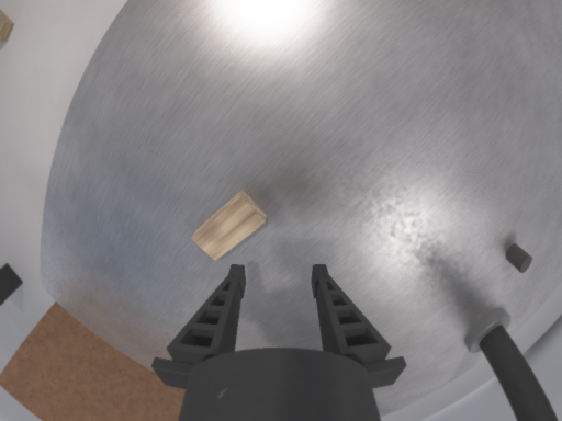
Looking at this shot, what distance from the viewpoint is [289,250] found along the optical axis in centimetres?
19.2

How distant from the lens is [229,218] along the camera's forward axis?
165mm

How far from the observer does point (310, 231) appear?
7.27 inches

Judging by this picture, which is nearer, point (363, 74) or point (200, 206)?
point (363, 74)

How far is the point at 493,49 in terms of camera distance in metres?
0.113

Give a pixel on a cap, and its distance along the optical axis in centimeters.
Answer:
(518,258), 17.4 centimeters

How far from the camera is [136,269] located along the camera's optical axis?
0.206 meters

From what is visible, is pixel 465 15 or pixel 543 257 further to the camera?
pixel 543 257

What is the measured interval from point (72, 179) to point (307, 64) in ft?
0.752

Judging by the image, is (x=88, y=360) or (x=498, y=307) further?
(x=88, y=360)

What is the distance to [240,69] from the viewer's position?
0.450 feet

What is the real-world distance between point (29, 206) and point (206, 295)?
1.672 metres

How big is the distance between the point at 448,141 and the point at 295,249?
0.501ft

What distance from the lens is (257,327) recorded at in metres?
0.233

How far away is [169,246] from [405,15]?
0.265 meters

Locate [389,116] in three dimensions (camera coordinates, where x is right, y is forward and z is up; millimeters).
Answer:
(76, 147, 66)

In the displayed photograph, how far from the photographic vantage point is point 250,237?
0.187 m

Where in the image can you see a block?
[229,226]

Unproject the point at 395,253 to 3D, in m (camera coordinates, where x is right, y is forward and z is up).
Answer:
(0.101, 0.193, -0.038)
